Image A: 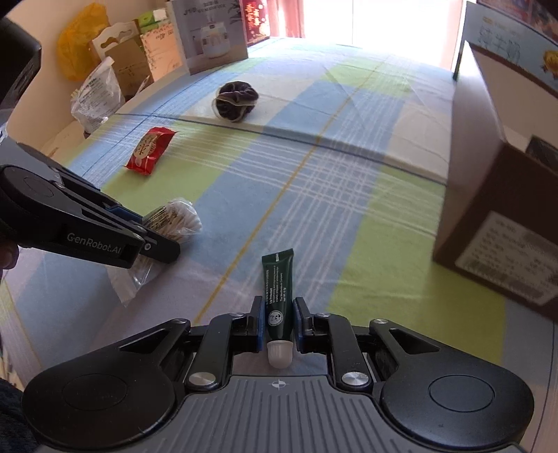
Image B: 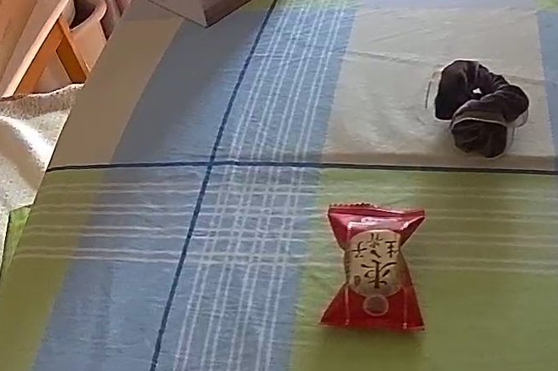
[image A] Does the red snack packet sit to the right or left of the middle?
left

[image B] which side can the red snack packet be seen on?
right

